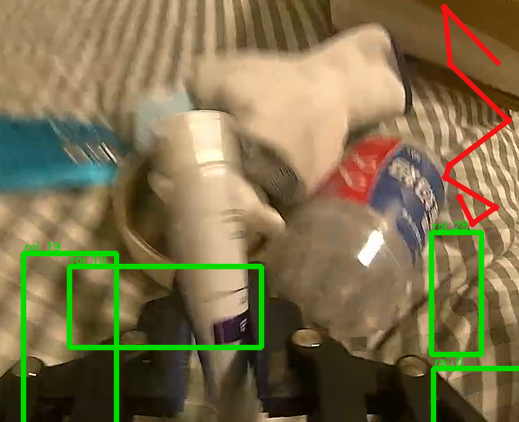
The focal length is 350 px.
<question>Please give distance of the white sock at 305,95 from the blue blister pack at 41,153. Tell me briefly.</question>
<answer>Approximately 13.8 cm.</answer>
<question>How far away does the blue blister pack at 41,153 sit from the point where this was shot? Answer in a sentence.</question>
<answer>The depth is 16.0 cm.</answer>
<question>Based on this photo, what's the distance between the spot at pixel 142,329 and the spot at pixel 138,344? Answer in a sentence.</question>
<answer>It's about 0.8 cm.</answer>
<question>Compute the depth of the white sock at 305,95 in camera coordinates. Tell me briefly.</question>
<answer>14.7 cm from the camera.</answer>
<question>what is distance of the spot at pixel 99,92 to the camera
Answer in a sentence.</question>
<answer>That's 23.2 cm.</answer>
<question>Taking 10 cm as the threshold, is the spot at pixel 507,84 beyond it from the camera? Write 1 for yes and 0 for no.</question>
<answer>1</answer>
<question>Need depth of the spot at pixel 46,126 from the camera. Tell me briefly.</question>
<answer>17.8 cm.</answer>
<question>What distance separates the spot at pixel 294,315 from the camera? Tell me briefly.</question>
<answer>Somewhere near 9.5 cm.</answer>
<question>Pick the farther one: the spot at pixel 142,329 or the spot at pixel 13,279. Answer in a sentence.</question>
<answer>It would be the spot at pixel 13,279.</answer>
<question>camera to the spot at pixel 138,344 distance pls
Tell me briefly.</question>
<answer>7.6 cm, roughly.</answer>
